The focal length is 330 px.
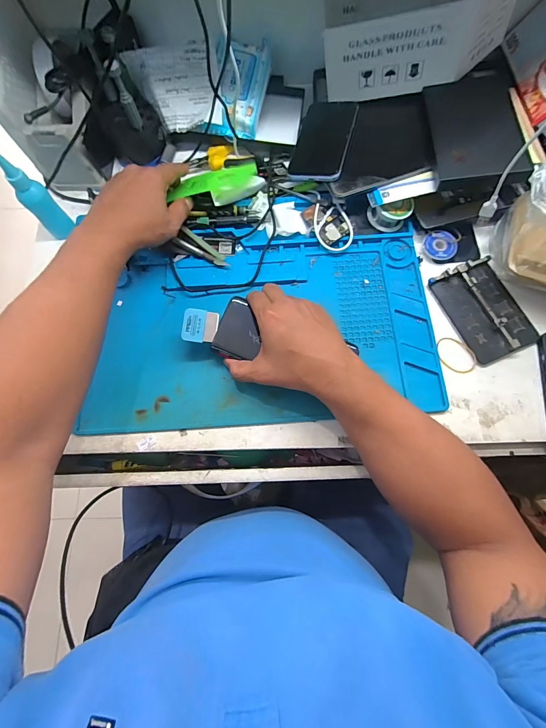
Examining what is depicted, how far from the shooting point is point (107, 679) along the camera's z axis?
0.203 meters

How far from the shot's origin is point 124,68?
1.448 ft

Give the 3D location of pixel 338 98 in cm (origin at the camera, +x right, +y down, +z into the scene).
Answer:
(9.6, -39.2, 48.5)

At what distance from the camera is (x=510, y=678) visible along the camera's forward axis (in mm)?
209

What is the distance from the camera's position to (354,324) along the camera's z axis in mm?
432

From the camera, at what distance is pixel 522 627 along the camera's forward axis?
0.782ft

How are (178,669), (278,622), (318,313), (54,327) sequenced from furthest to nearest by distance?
(318,313) > (54,327) > (278,622) > (178,669)

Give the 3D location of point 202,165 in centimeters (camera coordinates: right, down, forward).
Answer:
(-10.7, -30.0, 49.7)

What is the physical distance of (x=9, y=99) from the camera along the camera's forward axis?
403mm

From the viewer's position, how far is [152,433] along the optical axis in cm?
39.9

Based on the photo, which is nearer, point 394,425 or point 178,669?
point 178,669

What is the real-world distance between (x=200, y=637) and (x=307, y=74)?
736 millimetres

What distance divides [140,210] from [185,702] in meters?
0.419

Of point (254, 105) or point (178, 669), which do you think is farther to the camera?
point (254, 105)

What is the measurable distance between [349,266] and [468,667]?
409 mm

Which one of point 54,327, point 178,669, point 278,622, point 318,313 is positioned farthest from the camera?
point 318,313

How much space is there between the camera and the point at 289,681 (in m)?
0.200

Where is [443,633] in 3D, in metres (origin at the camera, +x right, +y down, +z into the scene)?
(0.118, 0.186, 0.227)

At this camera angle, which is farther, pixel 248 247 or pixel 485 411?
pixel 248 247

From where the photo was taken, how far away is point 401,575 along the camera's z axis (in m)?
0.509

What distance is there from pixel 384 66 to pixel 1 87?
19.10 inches

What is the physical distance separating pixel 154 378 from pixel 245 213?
0.263m

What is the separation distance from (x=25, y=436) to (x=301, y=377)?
0.800ft
